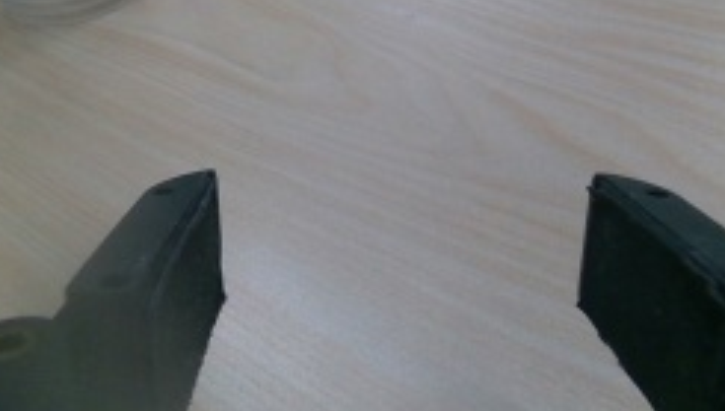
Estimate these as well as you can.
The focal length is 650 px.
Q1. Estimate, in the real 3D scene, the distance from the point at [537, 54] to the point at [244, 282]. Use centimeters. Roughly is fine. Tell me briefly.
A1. From the point at [537, 54] to the point at [244, 282] it is 12 cm.

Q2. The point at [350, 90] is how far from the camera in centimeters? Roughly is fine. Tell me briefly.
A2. The depth of the point at [350, 90] is 20 cm.

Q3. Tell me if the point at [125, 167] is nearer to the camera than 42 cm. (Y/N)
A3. Y

